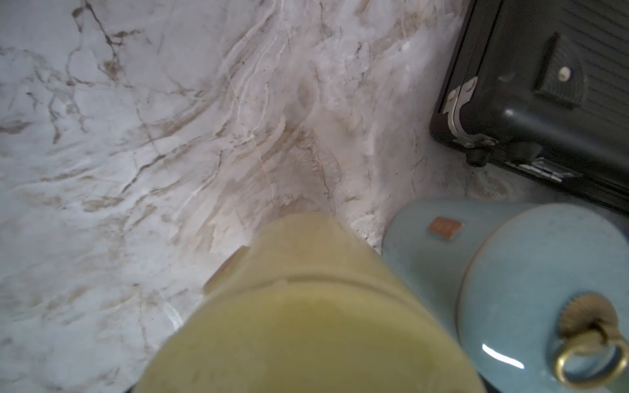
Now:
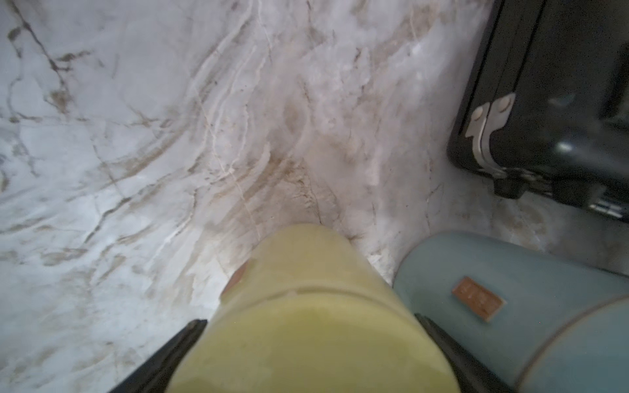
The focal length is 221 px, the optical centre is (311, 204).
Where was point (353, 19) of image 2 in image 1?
[356, 19]
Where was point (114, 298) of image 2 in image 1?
[144, 243]
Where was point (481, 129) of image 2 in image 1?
[453, 106]
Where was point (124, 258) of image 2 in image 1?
[155, 208]
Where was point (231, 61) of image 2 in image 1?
[256, 46]
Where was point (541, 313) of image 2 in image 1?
[489, 223]
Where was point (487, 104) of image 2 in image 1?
[459, 87]
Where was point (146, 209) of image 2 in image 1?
[177, 166]
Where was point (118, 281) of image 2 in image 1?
[148, 228]
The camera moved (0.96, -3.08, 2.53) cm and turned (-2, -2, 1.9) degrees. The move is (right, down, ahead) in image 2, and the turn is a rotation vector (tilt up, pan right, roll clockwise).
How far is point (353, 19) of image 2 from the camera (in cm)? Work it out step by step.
In image 1: (356, 19)
Lens distortion: small, but non-square pixels can throw off triangulation
Depth by eye ≈ 12.7 cm
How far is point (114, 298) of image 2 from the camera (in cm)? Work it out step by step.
In image 1: (144, 243)
Lens distortion: small
Without the rotation = (144, 243) rotated by (2, 2, -1.9) degrees = (158, 239)
Shift in y = 239 - 298 = -59 px
Pixels from centre = 239 - 204 = 35 px
Depth = (focal length · move down - pixels from centre · move ahead) / shift = (221 · (-3.08) - 35 · 2.53) / (-59) = (-680.68 - 88.55) / (-59) = -769.23 / (-59) = 13.0 cm
